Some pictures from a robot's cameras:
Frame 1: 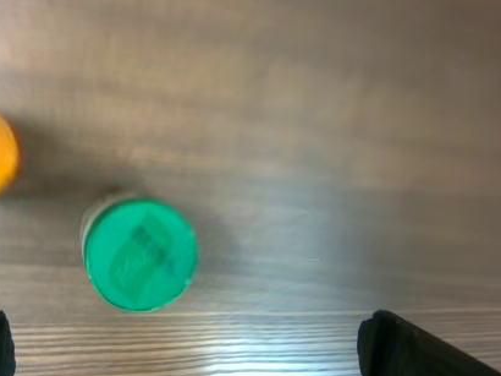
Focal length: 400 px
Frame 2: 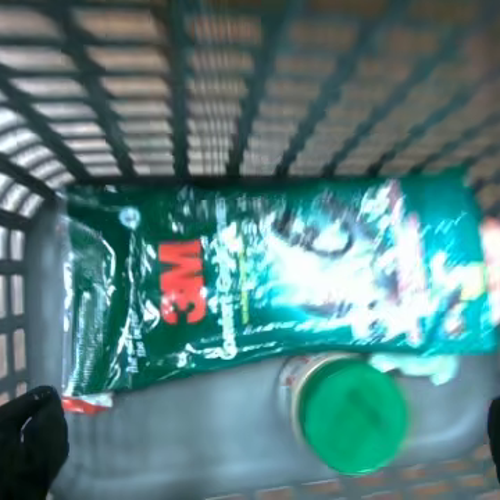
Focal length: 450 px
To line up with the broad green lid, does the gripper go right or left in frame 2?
right

